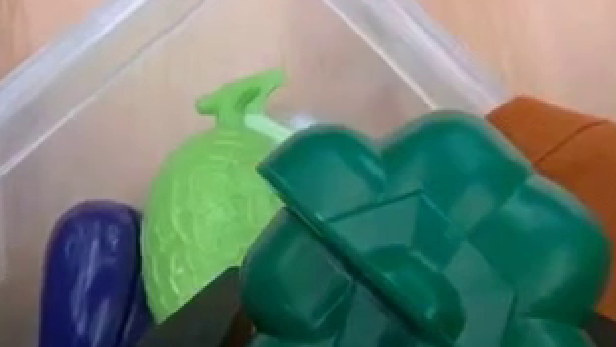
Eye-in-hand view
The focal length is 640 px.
As seen in the photo, which lies farther from the camera: the point at (407, 261) or the point at (121, 174)?
a) the point at (407, 261)
b) the point at (121, 174)
b
Does the point at (121, 60) or the point at (536, 292) sit farther from the camera?
a) the point at (121, 60)
b) the point at (536, 292)
a
Which is the more distant of the point at (474, 344) and the point at (62, 26)?
a) the point at (474, 344)
b) the point at (62, 26)
b
is the point at (265, 245) closer than 50 millimeters to the camera
a) Yes
b) No
b
How far is the point at (62, 26) located from the point at (121, 174)?
a) 18 millimeters
b) 40 millimeters
c) 27 millimeters
d) 60 millimeters
d
Checking: how far is the point at (121, 60) from the point at (265, 245)?
a) 69 millimeters
b) 106 millimeters
b
